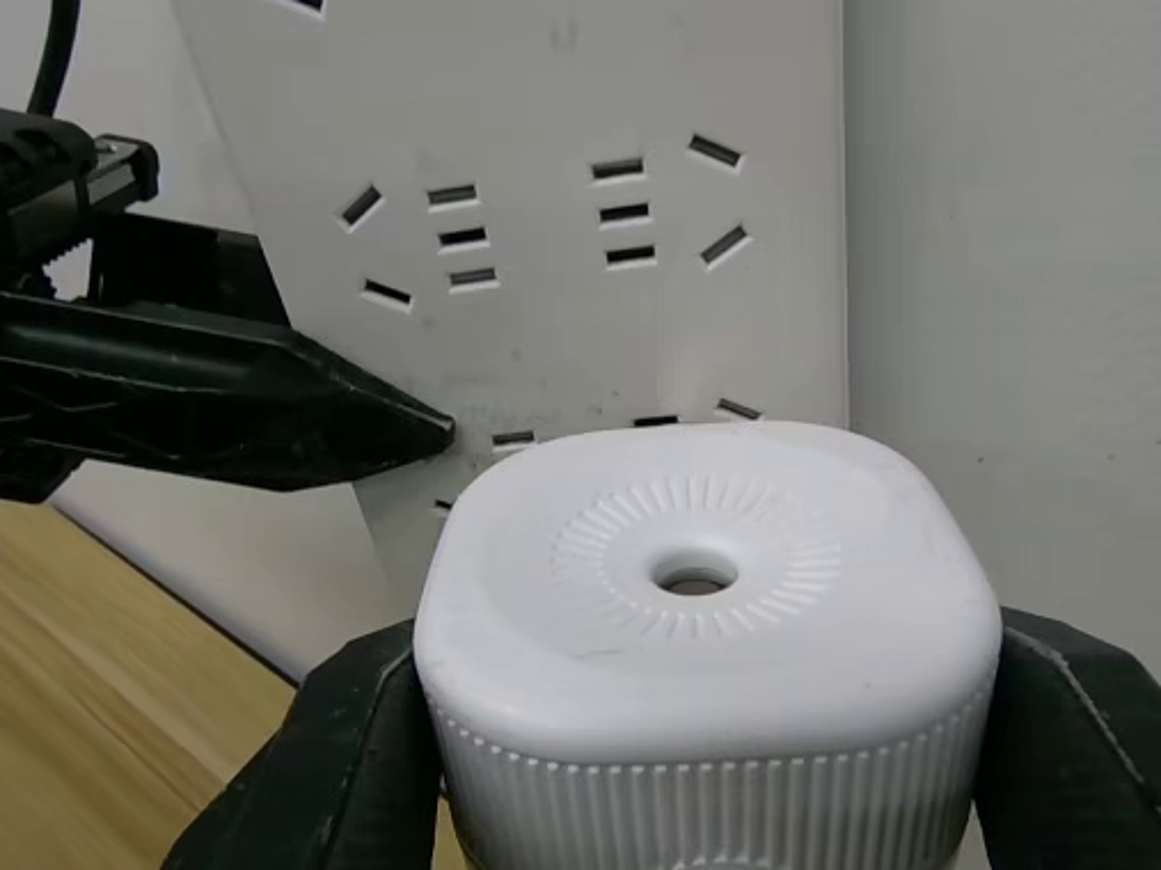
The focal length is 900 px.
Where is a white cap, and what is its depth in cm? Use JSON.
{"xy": [708, 791], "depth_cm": 7.1}
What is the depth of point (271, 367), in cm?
14.1
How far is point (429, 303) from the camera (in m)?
0.14
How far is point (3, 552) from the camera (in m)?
0.53
